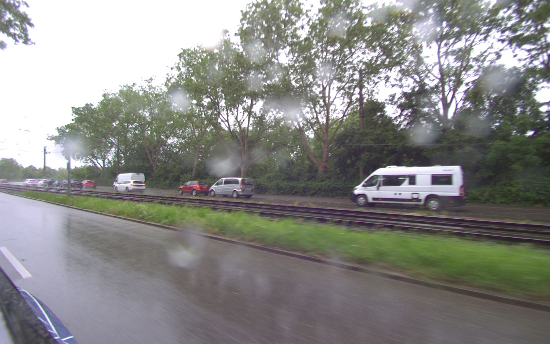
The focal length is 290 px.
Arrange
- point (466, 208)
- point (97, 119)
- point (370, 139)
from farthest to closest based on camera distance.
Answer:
point (97, 119) > point (370, 139) > point (466, 208)

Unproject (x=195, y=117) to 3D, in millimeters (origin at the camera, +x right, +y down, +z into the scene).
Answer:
(-9821, -6828, 37445)

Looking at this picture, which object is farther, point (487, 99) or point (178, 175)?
point (178, 175)

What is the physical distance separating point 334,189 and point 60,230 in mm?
21503

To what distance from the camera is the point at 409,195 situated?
16.5 m

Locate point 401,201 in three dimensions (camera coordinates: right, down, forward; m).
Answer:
(7.68, 1.76, 16.76)

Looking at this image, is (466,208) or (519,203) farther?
(519,203)

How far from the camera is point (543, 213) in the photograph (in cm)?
1485

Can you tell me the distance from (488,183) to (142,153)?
46790 millimetres

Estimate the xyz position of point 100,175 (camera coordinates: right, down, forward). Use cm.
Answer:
(-3825, 91, 6425)

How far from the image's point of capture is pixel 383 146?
80.6 feet

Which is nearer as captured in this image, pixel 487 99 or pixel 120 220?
pixel 120 220

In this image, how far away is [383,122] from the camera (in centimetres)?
2424

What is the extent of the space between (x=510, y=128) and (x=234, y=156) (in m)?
26.9

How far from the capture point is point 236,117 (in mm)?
38849

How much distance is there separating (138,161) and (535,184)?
5034cm

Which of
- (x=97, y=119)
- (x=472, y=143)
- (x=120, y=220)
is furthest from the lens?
(x=97, y=119)

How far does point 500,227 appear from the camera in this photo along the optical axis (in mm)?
7736

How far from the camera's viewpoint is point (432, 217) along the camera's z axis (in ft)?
33.2

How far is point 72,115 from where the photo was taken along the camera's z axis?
48.6 meters

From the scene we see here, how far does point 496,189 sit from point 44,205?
28395mm

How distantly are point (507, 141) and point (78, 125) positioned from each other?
67758mm

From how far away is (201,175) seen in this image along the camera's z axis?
4001cm
